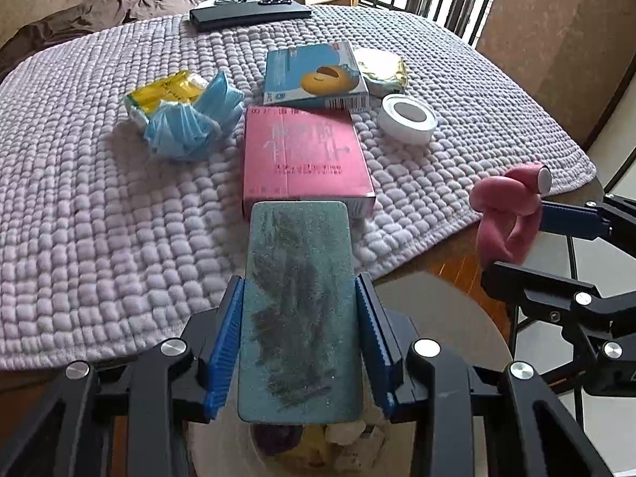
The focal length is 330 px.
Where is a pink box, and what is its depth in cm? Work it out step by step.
Pixel: (306, 155)
Edge pixels: (242, 160), (366, 163)
Span in the image = √((366 - 242)² + (163 - 160)²) = 124 px
Physical span ≈ 7.6 cm
Depth = focal length · physical span / span in the image = 330 · 7.6 / 124 = 20.2 cm
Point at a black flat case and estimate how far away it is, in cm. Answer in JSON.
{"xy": [247, 14], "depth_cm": 36.3}
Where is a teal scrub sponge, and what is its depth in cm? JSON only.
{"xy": [299, 310], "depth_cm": 10.6}
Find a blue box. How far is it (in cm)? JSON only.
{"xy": [314, 75], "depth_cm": 24.0}
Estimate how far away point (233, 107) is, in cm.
21.8
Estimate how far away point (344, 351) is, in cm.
9.7
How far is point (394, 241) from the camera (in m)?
0.188
